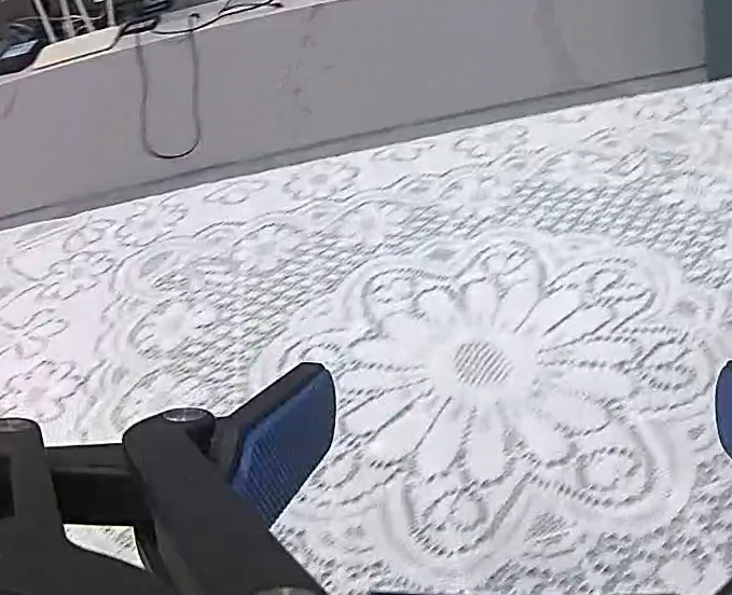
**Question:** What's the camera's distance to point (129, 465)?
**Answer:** 0.099 meters

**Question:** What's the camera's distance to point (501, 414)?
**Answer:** 0.375 meters

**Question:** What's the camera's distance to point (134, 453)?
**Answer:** 0.099 meters

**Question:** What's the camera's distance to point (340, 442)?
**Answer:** 0.386 meters

